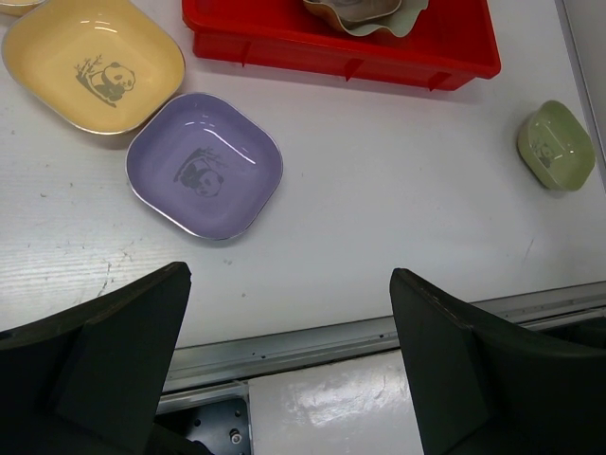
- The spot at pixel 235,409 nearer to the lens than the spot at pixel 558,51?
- yep
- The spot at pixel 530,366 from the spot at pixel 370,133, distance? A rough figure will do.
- roughly 48 cm
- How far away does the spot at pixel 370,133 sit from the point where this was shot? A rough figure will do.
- roughly 51 cm
